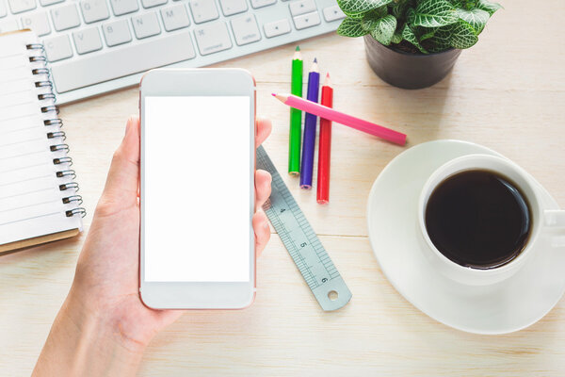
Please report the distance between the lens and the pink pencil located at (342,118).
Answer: Approximately 42.8 cm
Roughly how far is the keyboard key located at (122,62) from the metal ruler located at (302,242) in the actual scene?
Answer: Approximately 16.4 cm
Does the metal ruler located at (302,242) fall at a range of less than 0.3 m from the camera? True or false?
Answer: False
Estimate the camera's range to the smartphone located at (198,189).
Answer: Approximately 40.1 cm
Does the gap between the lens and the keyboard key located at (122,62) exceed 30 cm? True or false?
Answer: True
